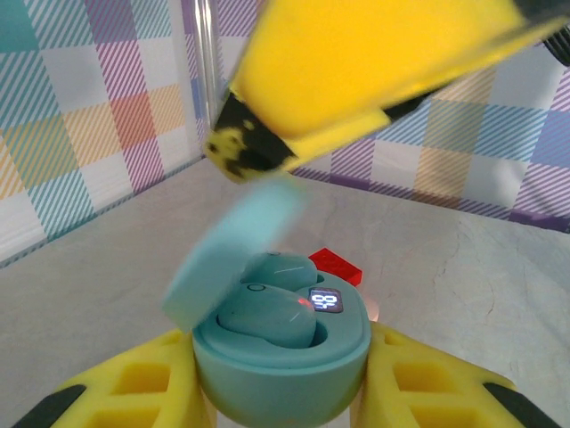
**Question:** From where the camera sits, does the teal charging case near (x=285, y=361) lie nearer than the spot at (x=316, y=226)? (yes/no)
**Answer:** Yes

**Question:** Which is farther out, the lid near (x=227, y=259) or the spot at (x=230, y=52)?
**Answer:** The spot at (x=230, y=52)

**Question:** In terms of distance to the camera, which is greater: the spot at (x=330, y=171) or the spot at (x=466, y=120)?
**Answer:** The spot at (x=330, y=171)

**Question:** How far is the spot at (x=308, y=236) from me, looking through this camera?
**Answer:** 53.3 cm

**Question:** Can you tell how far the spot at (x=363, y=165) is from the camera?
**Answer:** 72.8 cm

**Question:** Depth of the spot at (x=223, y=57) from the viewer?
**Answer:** 76.0 cm

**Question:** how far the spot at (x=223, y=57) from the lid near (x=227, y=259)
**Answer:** 79.1 cm

